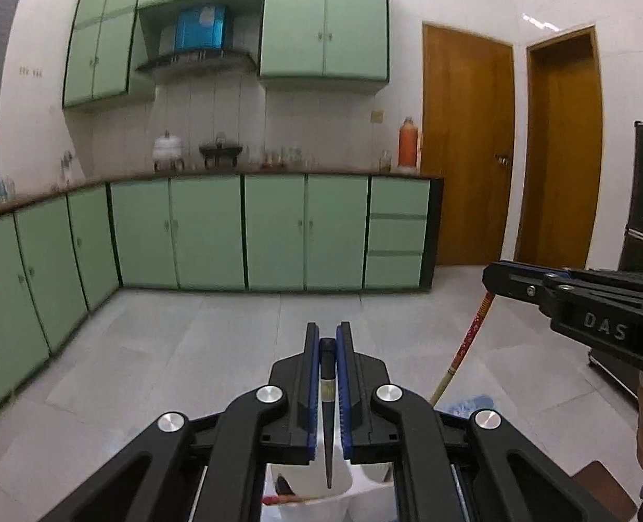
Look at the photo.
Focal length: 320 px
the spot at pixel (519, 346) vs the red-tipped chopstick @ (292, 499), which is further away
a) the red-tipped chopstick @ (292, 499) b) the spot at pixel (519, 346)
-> b
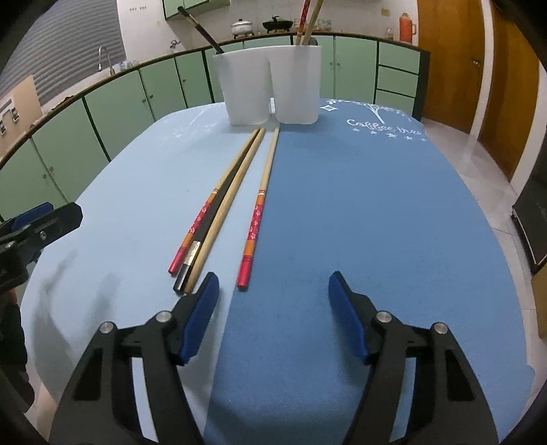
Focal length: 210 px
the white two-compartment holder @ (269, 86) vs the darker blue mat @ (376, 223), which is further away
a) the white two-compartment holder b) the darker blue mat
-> a
